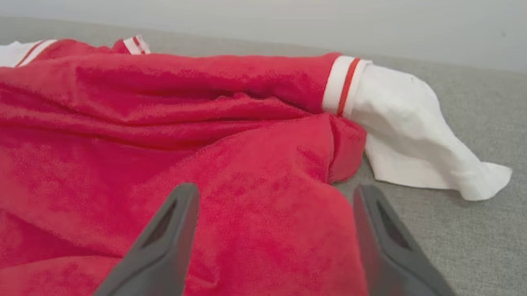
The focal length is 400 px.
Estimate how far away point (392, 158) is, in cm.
25.2
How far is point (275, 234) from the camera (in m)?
0.183
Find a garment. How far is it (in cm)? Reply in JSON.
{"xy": [69, 132], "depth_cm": 24.7}
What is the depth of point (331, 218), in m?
0.181
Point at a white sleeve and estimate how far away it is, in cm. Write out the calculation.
Pixel: (418, 156)
Opposite edges: (354, 82), (469, 200)
Size in the image = sqrt((469 - 354)**2 + (200 - 82)**2) = 165 px
Actual size ~ 10.0 cm
Depth = focal length * actual size / size in the image = 400 * 10.0 / 165 = 24.2 cm
